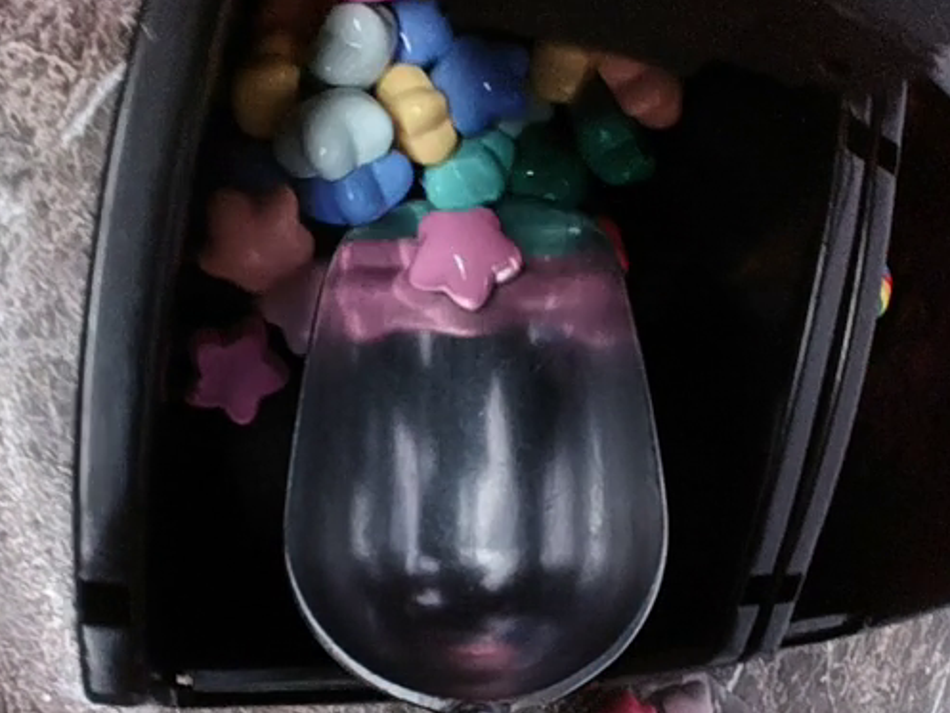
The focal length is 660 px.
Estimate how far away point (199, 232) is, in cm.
11.9
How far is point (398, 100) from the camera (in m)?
0.122
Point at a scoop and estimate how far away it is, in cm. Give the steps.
Position in the image: (476, 515)
Edge pixels: (290, 566), (664, 522)
Span in the image = √((664 - 290)² + (566 - 522)²) = 377 px
True span ≈ 6.2 cm
Depth = focal length × true span / span in the image = 660 × 6.2 / 377 = 10.9 cm
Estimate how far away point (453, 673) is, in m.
0.091
